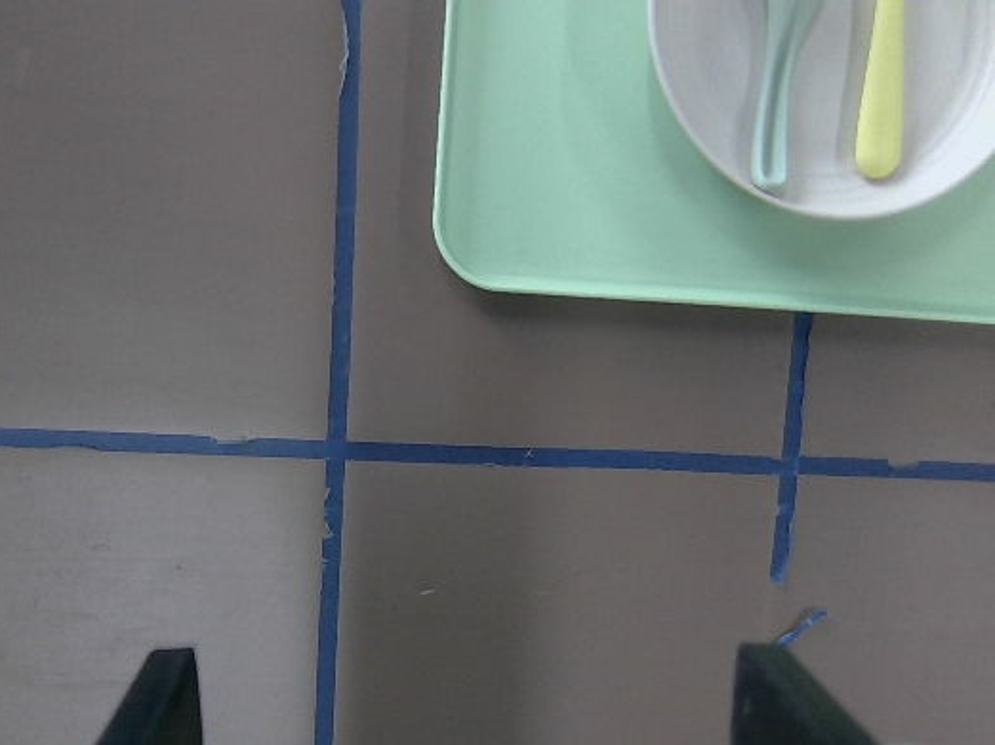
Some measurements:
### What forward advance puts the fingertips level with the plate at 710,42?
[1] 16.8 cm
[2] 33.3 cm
[2] 33.3 cm

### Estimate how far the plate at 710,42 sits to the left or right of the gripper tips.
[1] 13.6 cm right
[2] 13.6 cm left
[1] 13.6 cm right

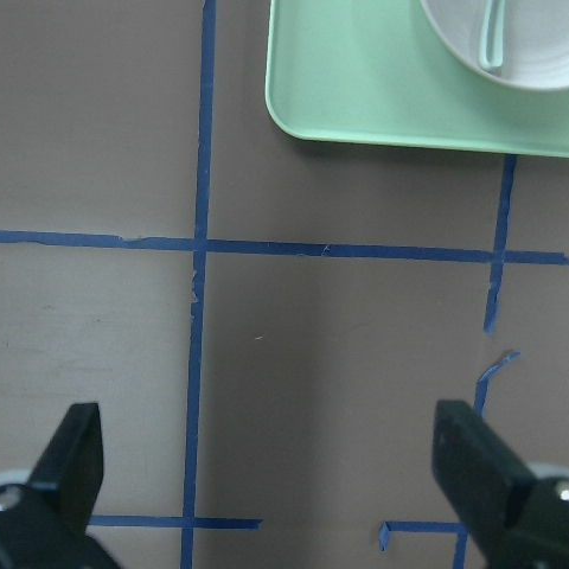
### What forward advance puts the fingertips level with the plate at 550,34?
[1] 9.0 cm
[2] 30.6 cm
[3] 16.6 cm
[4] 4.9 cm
[2] 30.6 cm

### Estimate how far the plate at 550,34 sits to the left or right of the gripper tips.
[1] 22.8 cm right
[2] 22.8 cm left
[1] 22.8 cm right

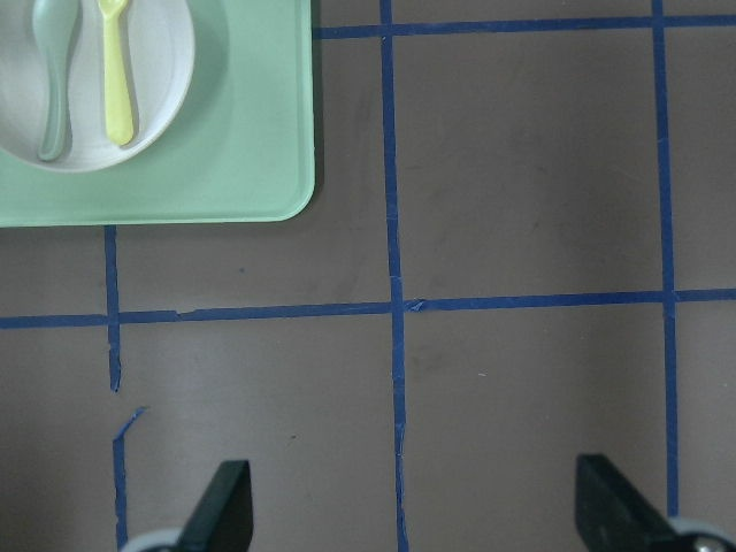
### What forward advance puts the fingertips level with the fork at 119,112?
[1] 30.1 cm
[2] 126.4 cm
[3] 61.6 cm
[1] 30.1 cm

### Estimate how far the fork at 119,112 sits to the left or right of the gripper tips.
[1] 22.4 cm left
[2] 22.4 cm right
[1] 22.4 cm left

